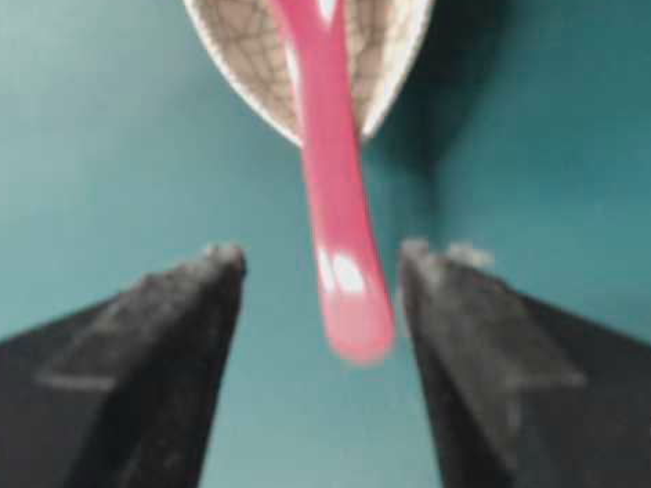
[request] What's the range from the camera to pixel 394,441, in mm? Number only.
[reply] 256
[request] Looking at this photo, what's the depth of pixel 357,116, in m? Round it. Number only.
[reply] 0.22
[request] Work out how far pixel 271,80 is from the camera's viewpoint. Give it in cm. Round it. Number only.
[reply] 23
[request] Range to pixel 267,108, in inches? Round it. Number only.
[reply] 9
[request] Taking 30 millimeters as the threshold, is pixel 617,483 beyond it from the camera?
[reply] yes
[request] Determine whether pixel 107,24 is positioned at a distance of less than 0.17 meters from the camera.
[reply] no
